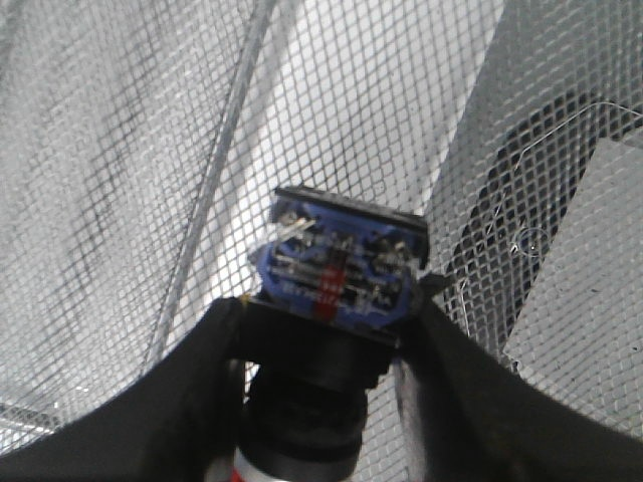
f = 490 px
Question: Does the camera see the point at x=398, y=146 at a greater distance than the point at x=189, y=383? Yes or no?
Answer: Yes.

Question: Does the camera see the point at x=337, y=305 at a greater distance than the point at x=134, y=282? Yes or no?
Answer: No.

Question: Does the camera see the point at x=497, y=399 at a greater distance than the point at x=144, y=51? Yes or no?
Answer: No.

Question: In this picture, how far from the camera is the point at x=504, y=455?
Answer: 6.0 cm.

